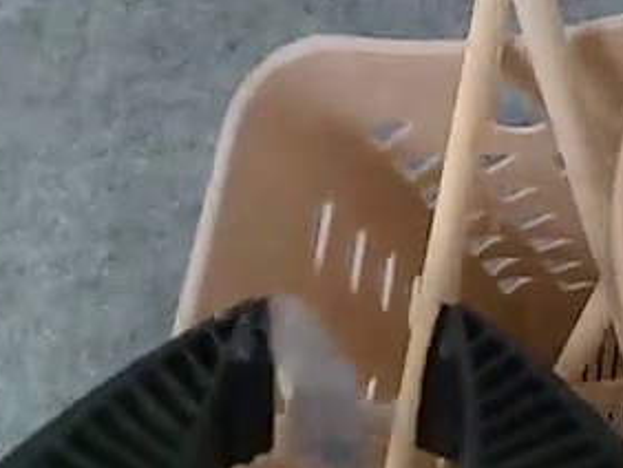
- Which of the spot at pixel (484, 383) and the basket at pixel (286, 188) is at the front, depth-wise?
= spot at pixel (484, 383)
- I'd like the distance from the camera to the spot at pixel (405, 38). Use mm.
= 348
- Estimate the distance from the camera to the spot at pixel (544, 433). Use mm.
= 103
- depth of the spot at pixel (25, 173)
Use mm.
= 402
- Give me the depth of the spot at pixel (199, 69). Use mm.
= 381
- Which one is deeper in the image, the spot at pixel (389, 341) or the spot at pixel (478, 356)?
= spot at pixel (389, 341)
